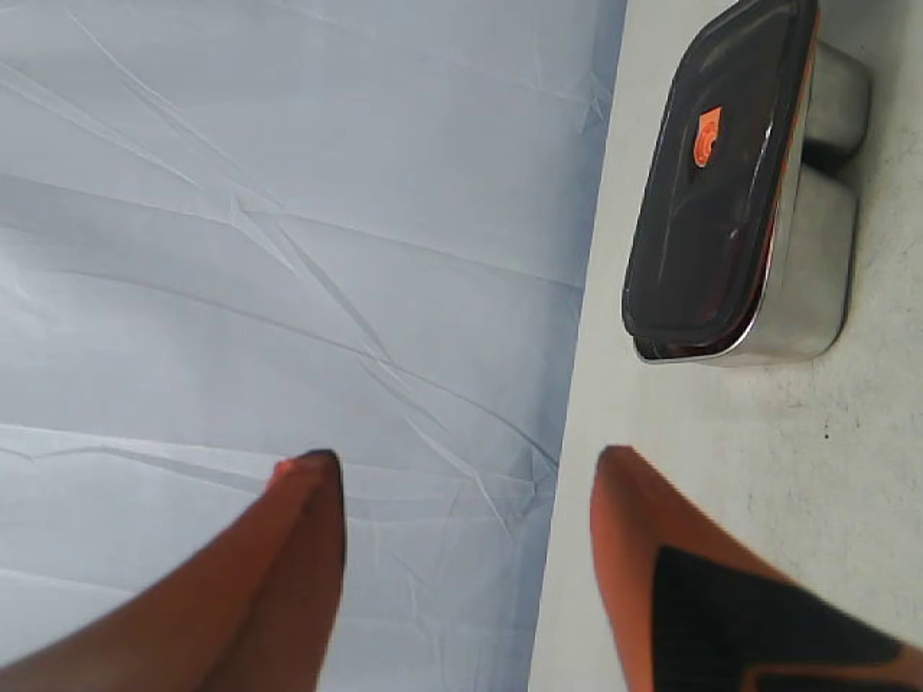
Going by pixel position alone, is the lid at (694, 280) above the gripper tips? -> Yes.
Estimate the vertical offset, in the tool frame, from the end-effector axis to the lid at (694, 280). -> Move 0.061 meters down.
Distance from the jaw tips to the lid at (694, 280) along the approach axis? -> Around 0.311 meters to go.
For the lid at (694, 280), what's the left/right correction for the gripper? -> Roughly 0.141 meters right.
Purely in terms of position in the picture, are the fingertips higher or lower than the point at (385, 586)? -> In the picture, the fingertips appear higher than the point at (385, 586).
